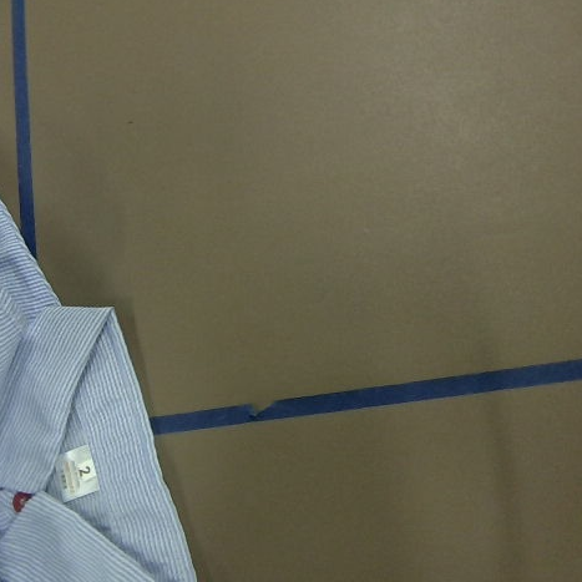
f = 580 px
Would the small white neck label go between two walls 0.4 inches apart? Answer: no
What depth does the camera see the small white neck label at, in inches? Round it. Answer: 12 inches
